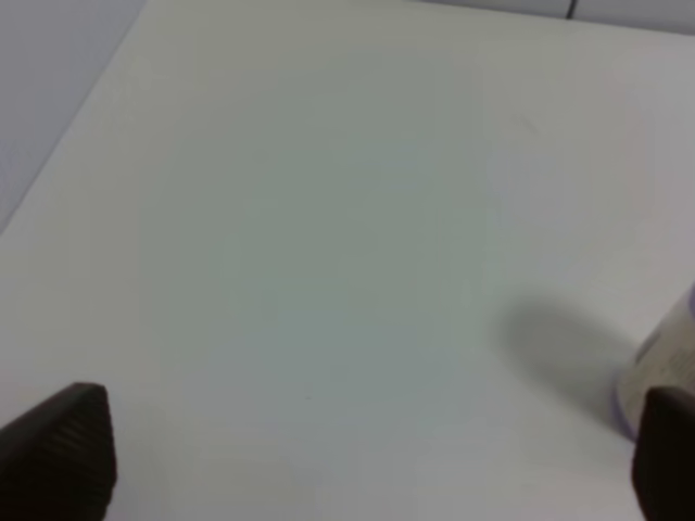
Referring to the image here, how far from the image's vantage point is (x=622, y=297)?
0.476m

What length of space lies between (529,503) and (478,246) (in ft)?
0.622

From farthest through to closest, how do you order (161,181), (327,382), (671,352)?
(161,181)
(327,382)
(671,352)

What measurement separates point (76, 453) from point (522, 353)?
0.377m

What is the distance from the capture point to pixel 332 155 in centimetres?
55.4

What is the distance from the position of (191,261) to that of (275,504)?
0.625ft

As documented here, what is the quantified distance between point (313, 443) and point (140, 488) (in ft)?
0.338

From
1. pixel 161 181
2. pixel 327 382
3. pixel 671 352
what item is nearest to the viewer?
pixel 671 352

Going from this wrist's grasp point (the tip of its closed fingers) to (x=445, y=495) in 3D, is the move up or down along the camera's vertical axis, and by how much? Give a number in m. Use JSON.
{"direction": "down", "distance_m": 0.106}

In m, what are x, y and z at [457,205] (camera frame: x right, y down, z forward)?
(0.083, -0.046, 0.524)

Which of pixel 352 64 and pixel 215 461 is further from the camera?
pixel 352 64

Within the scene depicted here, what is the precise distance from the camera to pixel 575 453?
40.7 cm

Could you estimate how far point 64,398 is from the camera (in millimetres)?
110

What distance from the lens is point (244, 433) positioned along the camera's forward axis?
40.8 cm

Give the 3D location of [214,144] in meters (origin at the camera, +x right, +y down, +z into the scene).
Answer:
(-0.118, -0.101, 0.560)

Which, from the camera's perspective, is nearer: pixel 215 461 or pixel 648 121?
pixel 215 461

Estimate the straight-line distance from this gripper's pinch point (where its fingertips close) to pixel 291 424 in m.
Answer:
0.300

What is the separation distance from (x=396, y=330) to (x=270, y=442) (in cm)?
11.4

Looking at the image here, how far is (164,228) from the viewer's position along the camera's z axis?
0.505m

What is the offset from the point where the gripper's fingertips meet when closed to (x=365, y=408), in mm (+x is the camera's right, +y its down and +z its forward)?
(4, 62, 297)

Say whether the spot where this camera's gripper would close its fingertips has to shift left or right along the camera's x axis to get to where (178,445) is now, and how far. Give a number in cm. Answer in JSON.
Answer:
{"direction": "left", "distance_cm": 11.0}

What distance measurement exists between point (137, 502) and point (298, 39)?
0.450 metres

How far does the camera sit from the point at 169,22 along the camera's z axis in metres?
0.660

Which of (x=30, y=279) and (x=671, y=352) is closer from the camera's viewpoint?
(x=671, y=352)

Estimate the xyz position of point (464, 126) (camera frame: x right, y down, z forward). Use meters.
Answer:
(0.097, -0.120, 0.578)

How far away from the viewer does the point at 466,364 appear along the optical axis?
442 mm

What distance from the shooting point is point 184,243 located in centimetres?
49.7
